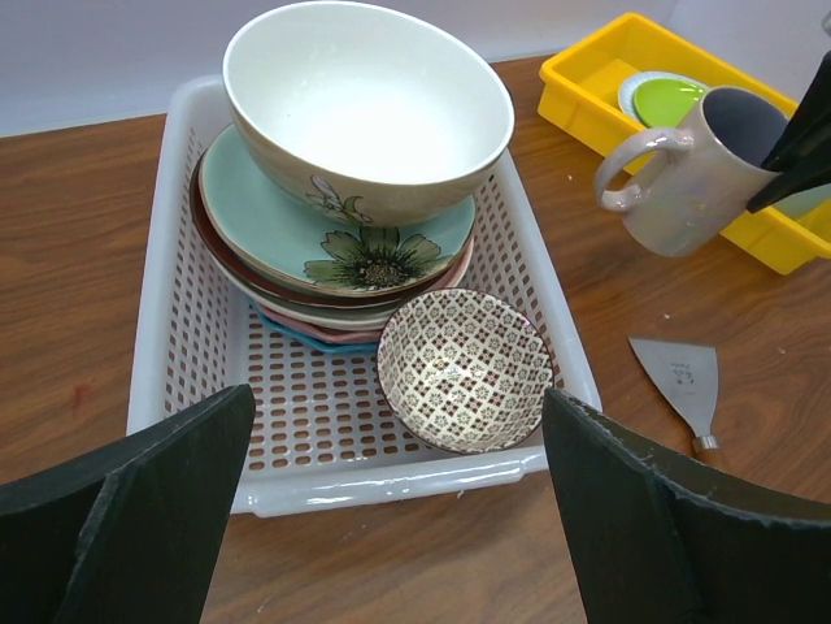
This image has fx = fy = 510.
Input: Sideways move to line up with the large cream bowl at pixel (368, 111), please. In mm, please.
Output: 32 left
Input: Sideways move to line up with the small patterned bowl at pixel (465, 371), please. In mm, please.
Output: 40 right
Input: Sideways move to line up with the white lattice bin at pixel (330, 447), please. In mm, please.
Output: 59 left
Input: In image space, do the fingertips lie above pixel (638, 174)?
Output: nope
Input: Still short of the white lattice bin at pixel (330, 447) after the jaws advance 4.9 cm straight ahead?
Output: yep
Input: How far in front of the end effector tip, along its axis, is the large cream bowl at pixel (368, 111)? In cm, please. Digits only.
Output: 28.9
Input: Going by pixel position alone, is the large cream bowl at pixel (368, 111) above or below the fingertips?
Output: above
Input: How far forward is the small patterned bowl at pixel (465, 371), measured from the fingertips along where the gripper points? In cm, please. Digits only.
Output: 13.8
